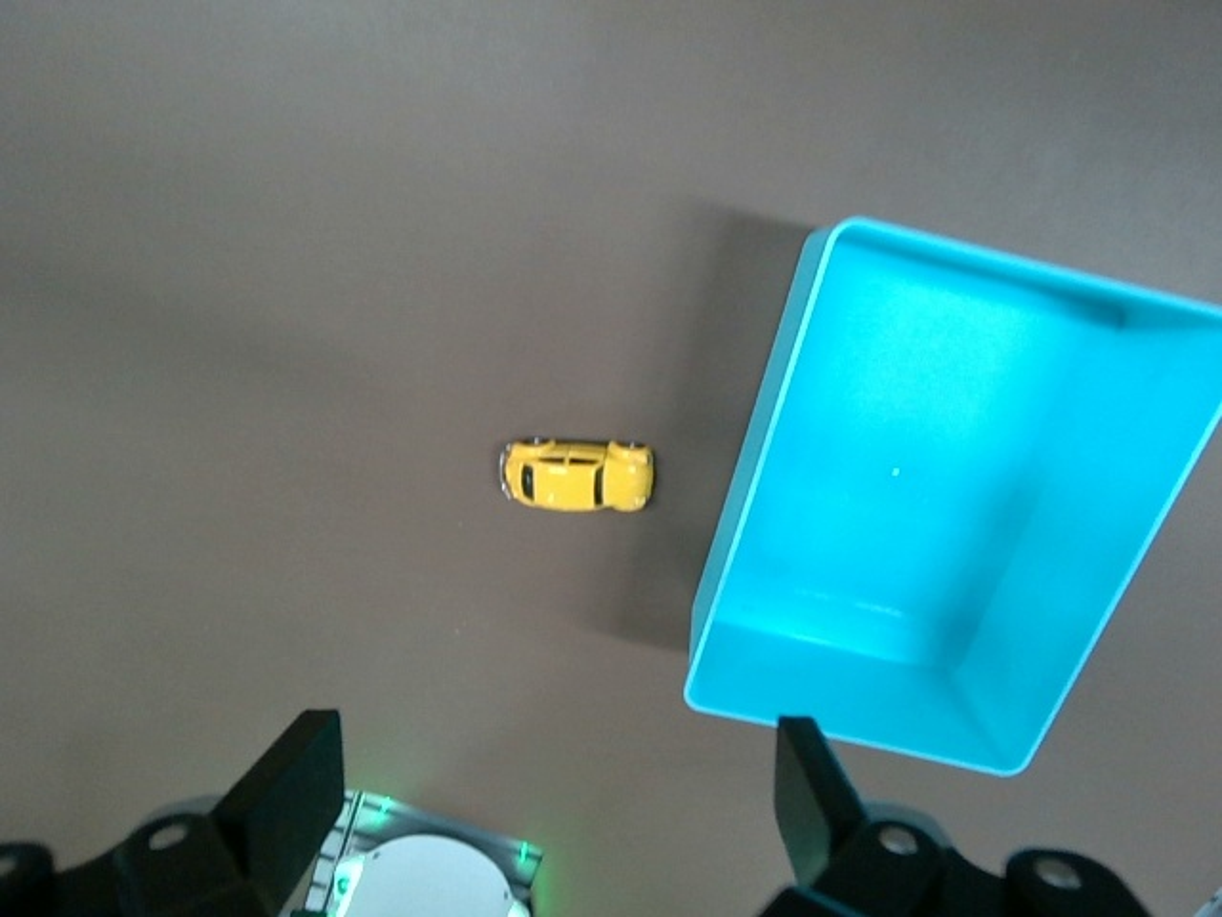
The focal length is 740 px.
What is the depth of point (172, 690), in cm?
63.6
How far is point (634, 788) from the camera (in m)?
0.649
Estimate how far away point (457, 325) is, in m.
0.515
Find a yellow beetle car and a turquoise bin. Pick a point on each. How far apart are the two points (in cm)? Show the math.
Yellow beetle car: at (566, 476), depth ≈ 51.7 cm
Turquoise bin: at (982, 425), depth ≈ 51.8 cm
Gap in the image plane ≈ 29.5 cm
Depth gap = 51.8 - 51.7 = 0.1 cm
Distance = sqrt(gap in the image plane^2 + depth gap^2) = sqrt(29.5^2 + 0.1^2) = 29.5 cm
